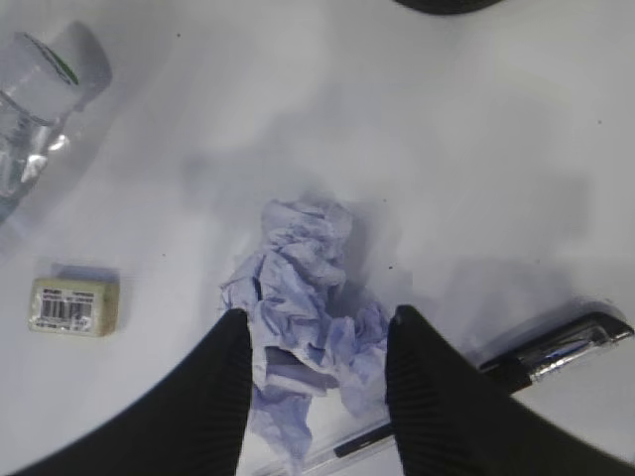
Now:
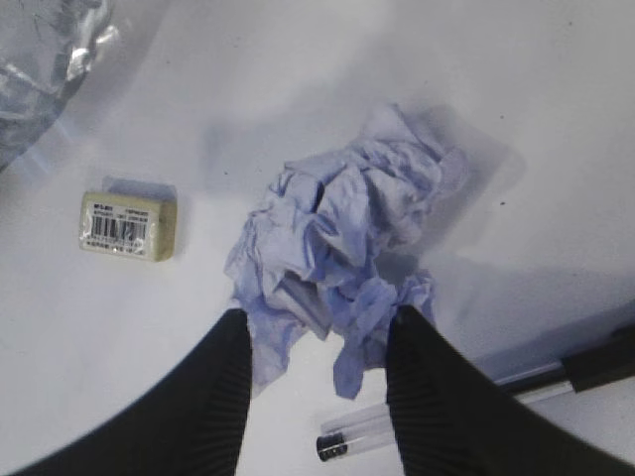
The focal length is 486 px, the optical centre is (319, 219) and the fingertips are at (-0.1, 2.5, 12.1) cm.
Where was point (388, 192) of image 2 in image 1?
[303, 255]
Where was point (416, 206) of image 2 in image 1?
[328, 254]
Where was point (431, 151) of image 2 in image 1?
[315, 214]
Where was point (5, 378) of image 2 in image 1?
out of view
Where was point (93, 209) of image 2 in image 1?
[43, 294]
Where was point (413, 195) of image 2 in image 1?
[321, 247]
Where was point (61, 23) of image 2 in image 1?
[18, 138]
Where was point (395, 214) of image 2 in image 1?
[317, 267]
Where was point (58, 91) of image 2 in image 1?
[14, 193]
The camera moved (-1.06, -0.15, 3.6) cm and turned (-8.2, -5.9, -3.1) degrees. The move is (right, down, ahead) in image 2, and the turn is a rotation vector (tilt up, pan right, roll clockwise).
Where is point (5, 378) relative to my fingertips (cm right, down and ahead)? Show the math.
Match in image 1: out of view, so can't triangulate
Estimated depth ≈ 21.0 cm
Right of the camera = (x - centre x) * depth / focal length = (5 - 319) * 21.0 / 486 = -13.6 cm
Down from the camera = (y - centre y) * depth / focal length = (378 - 219) * 21.0 / 486 = 6.9 cm
Offset = (right, down, depth) - fingertips = (-13.6, 6.9, 21.0) - (-0.1, 2.5, 12.1) = (-13.5, 4.4, 8.9) cm
Between the fingers? no
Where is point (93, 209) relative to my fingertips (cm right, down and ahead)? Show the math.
Match in image 1: (43, 294)
Lens distortion: small, but the shift is too small to rely on once the turn is undone
Estimated depth ≈ 17.7 cm
Right of the camera = (x - centre x) * depth / focal length = (93 - 319) * 17.7 / 486 = -8.2 cm
Down from the camera = (y - centre y) * depth / focal length = (209 - 219) * 17.7 / 486 = -0.4 cm
Offset = (right, down, depth) - fingertips = (-8.2, -0.4, 17.7) - (-0.1, 2.5, 12.1) = (-8.1, -2.9, 5.6) cm
Between the fingers? no
